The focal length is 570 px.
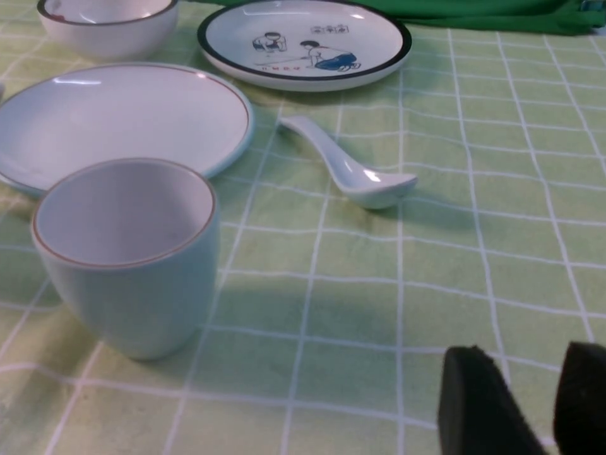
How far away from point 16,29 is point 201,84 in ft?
0.782

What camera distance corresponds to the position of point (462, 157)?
415 mm

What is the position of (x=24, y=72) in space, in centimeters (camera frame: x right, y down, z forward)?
(-23.6, -13.2, 49.7)

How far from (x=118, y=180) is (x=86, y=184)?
1.4 cm

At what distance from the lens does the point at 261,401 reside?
256 mm

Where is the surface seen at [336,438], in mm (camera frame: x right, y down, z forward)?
(14, 90, 244)

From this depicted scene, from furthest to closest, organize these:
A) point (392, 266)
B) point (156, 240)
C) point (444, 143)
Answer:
point (444, 143), point (392, 266), point (156, 240)

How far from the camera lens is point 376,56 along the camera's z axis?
524mm

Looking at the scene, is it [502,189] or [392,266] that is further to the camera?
[502,189]

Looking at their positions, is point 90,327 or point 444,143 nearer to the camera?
point 90,327

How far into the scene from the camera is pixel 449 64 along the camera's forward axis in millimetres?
536

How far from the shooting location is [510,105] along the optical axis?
47.7 centimetres

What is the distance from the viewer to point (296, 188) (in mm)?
379

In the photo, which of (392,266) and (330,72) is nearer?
(392,266)

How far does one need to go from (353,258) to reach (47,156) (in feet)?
0.718

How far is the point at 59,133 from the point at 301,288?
0.223m

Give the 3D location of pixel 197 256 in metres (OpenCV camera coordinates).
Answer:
(-0.042, 0.012, 0.231)

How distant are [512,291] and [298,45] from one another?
0.331m

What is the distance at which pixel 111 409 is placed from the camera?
25.3cm

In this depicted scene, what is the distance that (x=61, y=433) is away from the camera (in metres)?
0.244

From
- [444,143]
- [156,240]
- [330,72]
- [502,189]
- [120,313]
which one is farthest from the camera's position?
[330,72]

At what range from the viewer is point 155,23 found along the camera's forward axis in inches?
18.45

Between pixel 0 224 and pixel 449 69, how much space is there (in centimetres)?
38.9
